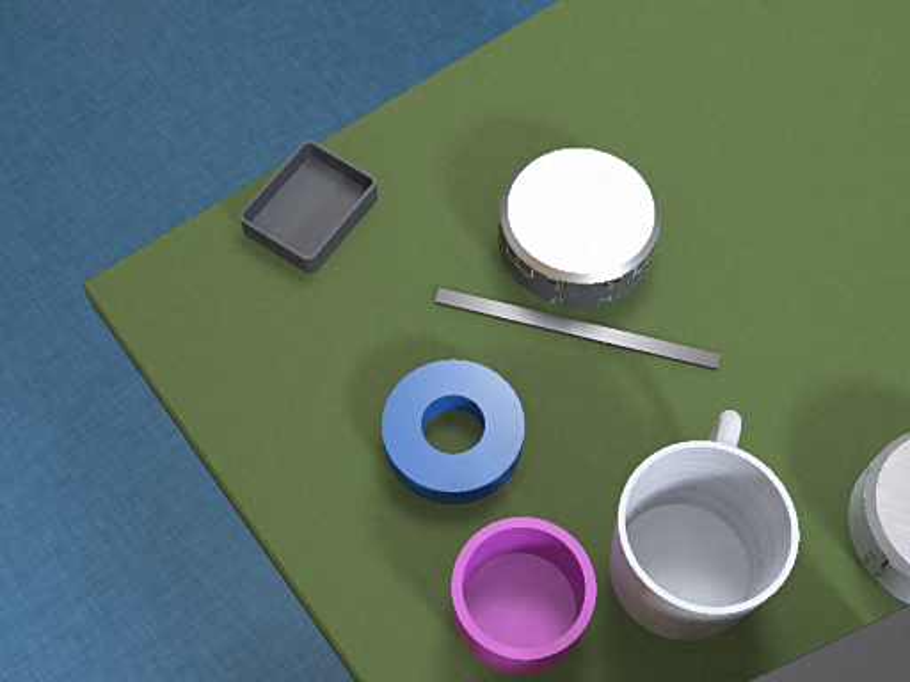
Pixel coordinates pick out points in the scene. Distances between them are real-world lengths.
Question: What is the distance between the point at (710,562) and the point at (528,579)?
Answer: roughly 89 millimetres

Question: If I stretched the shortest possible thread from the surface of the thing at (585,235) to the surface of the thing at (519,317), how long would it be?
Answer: roughly 6 millimetres

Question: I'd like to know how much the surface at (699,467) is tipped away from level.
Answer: roughly 87°

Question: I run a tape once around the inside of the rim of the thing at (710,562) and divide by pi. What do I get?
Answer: roughly 72 millimetres

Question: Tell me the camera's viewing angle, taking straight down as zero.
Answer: roughly 26°

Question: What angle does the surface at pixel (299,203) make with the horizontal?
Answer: roughly 0°

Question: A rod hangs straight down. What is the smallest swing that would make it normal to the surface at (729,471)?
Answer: roughly 87°

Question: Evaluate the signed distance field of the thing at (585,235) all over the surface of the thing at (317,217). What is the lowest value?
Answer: roughly 71 millimetres

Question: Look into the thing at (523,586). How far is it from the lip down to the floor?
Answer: roughly 38 millimetres

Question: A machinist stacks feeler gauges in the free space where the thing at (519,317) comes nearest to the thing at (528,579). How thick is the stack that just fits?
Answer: roughly 117 millimetres

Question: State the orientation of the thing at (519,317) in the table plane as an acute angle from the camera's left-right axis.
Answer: roughly 15°

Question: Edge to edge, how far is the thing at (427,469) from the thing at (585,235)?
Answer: roughly 56 millimetres

